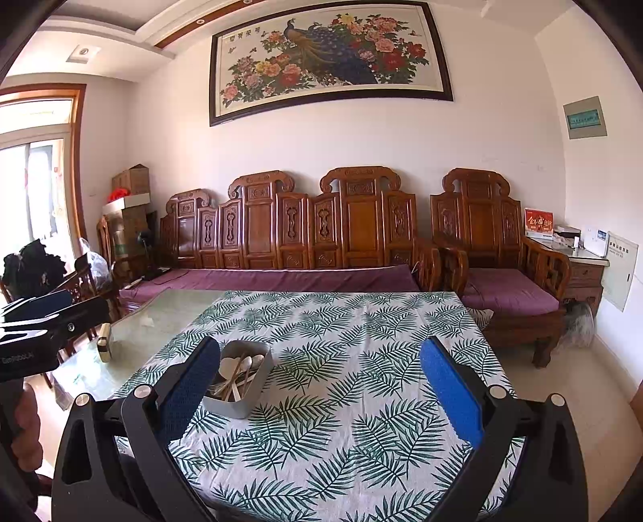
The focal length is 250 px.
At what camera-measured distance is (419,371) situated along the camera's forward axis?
20.15 inches

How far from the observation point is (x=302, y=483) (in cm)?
28.2

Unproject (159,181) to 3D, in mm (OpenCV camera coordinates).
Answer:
(-1484, -832, 1834)

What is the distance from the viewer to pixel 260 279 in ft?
4.84

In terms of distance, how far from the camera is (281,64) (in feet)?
4.34

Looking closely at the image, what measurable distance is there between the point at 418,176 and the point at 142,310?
1.73 meters

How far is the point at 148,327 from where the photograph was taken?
76.4cm

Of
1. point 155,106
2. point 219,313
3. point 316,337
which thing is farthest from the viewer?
point 155,106

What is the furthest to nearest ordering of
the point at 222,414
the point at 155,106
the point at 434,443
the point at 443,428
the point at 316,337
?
the point at 155,106 → the point at 316,337 → the point at 222,414 → the point at 443,428 → the point at 434,443

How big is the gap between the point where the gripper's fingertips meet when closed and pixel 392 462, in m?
0.35

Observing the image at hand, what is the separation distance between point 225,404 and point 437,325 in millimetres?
615

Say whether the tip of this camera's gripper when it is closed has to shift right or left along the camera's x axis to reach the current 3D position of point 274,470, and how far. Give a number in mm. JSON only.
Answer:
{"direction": "left", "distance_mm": 76}

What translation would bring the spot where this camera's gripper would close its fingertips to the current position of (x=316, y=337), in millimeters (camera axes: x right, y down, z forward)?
(-10, 152, 561)

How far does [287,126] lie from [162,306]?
4.534 feet

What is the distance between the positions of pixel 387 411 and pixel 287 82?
6.275 feet

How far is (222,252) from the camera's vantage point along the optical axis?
5.803 feet

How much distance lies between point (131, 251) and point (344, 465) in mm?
2159

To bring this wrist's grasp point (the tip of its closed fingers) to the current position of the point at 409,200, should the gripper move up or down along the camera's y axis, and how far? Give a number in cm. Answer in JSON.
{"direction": "up", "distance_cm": 48.1}

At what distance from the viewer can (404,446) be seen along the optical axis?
33.2 cm

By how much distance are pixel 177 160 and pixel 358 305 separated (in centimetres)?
196.1

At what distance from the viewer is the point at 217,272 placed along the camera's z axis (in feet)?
5.50

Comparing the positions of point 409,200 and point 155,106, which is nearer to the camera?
point 409,200

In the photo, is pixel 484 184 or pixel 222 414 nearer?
pixel 222 414

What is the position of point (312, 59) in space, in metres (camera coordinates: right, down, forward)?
(-0.051, -1.505, 1.277)

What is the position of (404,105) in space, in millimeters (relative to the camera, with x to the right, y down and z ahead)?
(557, -1091, 1299)

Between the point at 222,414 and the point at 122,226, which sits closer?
the point at 222,414

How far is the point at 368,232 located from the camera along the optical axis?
60.10 inches
